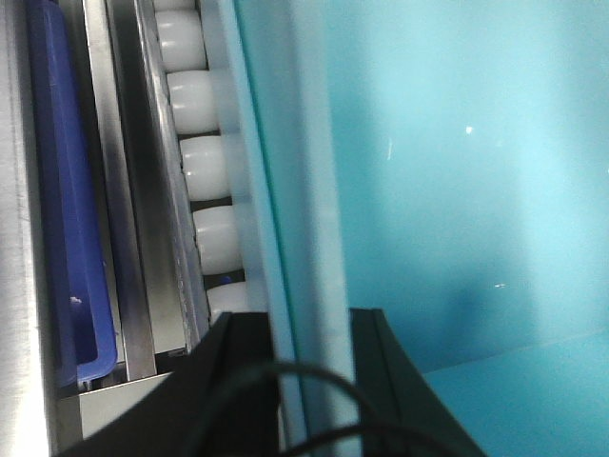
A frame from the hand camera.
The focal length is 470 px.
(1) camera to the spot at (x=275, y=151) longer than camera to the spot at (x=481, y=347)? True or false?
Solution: false
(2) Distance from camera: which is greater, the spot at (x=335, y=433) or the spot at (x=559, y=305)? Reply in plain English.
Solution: The spot at (x=559, y=305), I'd say.
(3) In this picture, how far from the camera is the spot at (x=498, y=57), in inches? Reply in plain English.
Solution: The camera is 8.0 inches from the spot at (x=498, y=57).
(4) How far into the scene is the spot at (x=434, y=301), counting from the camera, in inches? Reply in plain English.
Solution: Maybe 8.2 inches.
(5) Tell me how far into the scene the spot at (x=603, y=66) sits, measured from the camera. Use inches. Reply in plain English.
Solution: Close to 8.3 inches.
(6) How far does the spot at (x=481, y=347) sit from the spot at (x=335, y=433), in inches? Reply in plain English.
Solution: Somewhere around 6.3 inches.
